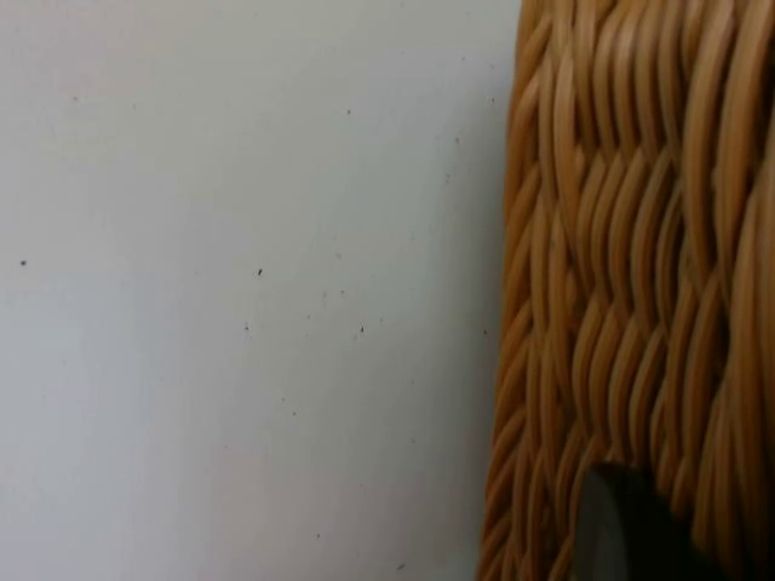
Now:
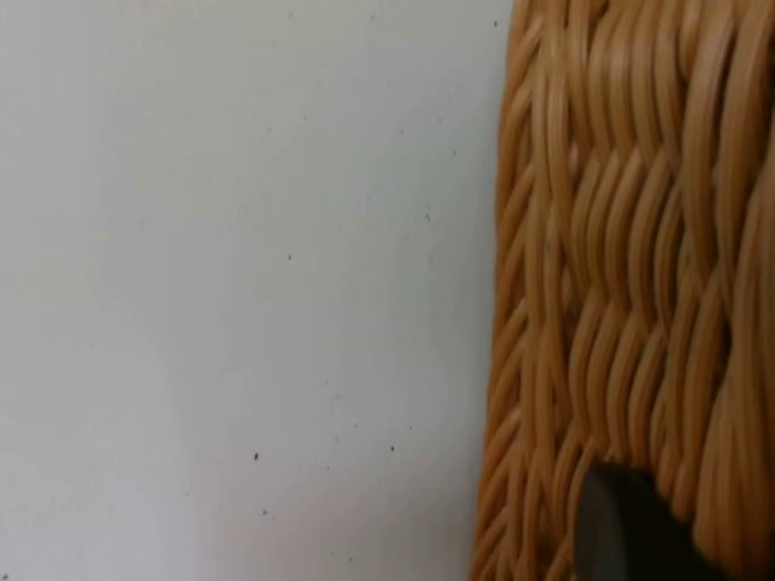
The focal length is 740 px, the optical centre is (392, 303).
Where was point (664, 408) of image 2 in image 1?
moved
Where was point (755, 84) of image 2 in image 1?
moved
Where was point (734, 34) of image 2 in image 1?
moved
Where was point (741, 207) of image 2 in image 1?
moved
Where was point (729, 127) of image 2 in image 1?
moved
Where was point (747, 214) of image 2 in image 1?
moved
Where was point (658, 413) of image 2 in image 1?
moved
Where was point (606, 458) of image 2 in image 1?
moved
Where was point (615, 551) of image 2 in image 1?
on the gripper
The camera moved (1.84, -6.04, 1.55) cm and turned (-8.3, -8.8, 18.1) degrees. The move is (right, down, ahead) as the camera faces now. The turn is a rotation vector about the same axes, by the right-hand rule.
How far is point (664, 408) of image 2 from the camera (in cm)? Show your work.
Match in image 1: it moved, so can't triangulate
Estimated depth ≈ 11.4 cm
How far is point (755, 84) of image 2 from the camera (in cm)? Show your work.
Match in image 1: it moved, so can't triangulate
Estimated depth ≈ 9.4 cm
